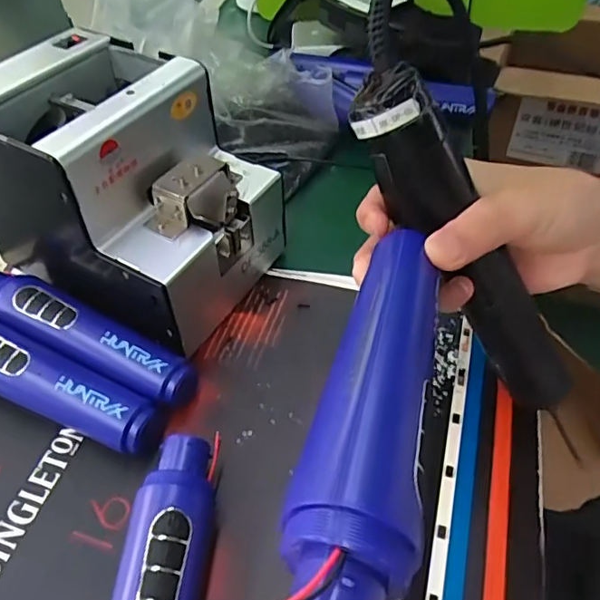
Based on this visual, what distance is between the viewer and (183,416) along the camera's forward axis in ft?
1.115

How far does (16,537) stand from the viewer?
30.4 cm

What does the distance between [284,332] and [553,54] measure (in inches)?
33.51

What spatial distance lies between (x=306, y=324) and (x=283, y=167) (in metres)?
0.160

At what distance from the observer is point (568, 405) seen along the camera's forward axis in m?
1.001

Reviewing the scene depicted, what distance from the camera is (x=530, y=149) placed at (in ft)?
3.322

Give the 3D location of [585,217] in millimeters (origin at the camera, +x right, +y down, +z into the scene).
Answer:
(145, -42, 278)

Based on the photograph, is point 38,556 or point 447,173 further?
point 38,556

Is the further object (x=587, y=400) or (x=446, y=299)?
(x=587, y=400)

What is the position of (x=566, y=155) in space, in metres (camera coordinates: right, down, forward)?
(0.480, -0.262, 0.981)

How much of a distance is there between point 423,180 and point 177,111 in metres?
0.172

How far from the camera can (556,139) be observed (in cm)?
97.3

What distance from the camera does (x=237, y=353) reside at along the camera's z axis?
37.3 cm

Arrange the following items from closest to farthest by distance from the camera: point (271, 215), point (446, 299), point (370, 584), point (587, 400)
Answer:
1. point (370, 584)
2. point (446, 299)
3. point (271, 215)
4. point (587, 400)

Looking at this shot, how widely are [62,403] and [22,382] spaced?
3.1cm

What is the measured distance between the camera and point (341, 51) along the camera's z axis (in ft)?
1.819

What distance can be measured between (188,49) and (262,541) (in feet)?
1.236

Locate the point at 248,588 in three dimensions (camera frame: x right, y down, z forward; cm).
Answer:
(-2.6, 14.7, 29.5)

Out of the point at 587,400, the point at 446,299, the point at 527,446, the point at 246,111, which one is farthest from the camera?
the point at 587,400

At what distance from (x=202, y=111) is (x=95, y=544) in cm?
26.9

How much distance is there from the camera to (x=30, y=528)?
0.306 m

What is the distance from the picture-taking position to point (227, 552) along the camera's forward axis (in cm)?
30.0

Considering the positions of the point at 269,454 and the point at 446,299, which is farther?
the point at 269,454
